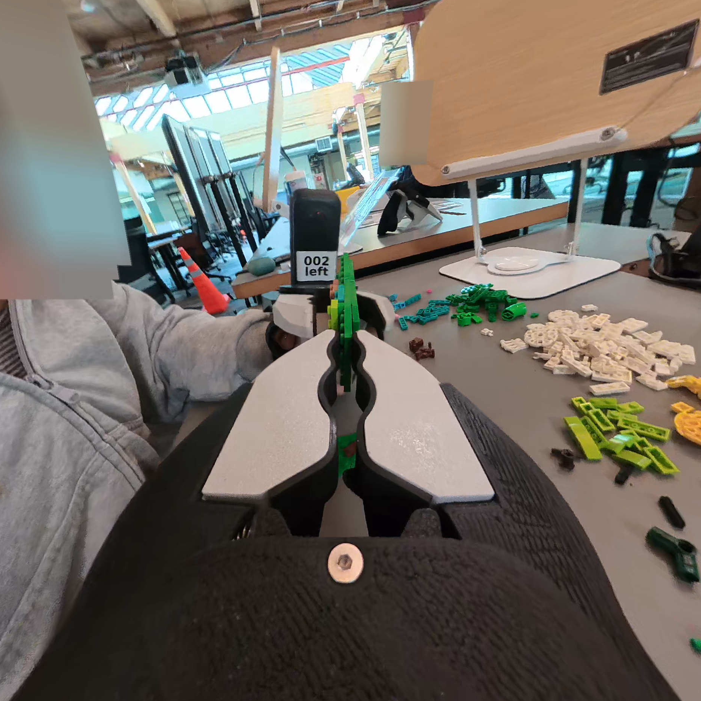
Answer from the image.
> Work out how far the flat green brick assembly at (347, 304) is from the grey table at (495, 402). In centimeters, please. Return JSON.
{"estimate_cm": 17.8}
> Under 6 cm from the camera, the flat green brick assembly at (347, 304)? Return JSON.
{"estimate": false}
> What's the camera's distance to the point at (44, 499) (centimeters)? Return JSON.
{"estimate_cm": 17.6}
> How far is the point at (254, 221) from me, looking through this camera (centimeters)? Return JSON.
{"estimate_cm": 239.7}
